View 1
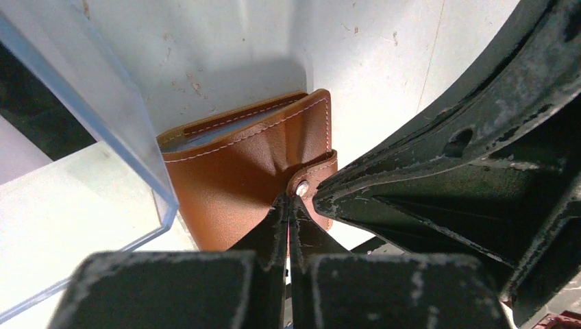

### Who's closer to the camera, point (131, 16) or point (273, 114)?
point (131, 16)

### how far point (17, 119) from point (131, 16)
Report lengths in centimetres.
about 4.3 cm

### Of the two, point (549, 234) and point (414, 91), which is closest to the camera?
point (549, 234)

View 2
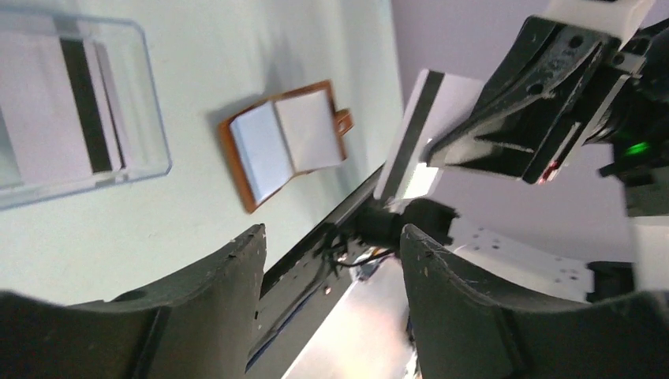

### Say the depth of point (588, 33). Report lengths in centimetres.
about 20.3 cm

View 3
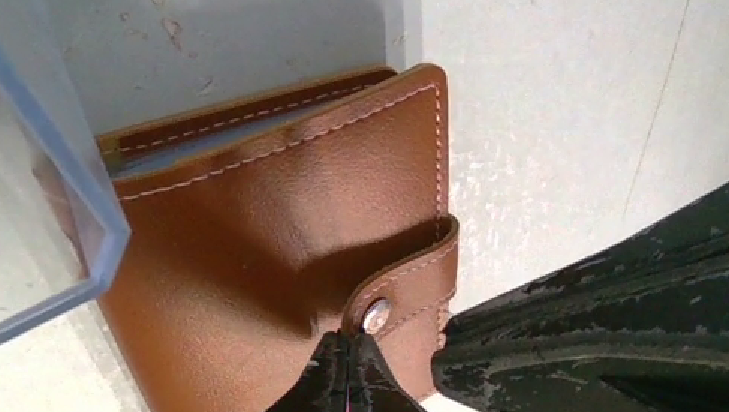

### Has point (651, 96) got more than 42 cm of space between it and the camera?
no

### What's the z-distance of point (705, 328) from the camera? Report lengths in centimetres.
about 7.3 cm

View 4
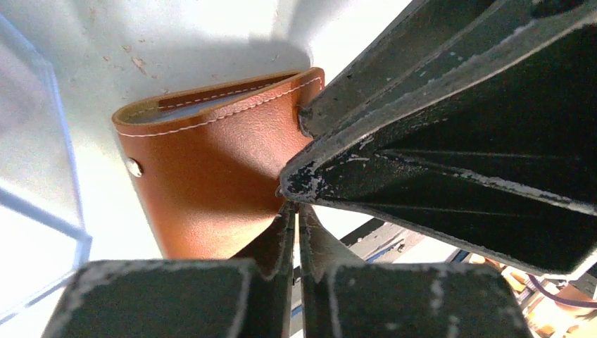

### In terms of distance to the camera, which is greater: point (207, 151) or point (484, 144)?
point (207, 151)

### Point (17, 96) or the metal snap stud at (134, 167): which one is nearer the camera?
point (17, 96)

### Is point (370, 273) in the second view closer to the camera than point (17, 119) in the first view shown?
no

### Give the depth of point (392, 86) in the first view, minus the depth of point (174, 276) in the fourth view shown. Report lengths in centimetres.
13.3 cm

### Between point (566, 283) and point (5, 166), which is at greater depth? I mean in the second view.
point (566, 283)

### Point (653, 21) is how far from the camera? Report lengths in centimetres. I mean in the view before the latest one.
about 17.0 cm

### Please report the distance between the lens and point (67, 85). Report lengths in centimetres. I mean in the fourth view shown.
about 8.2 cm

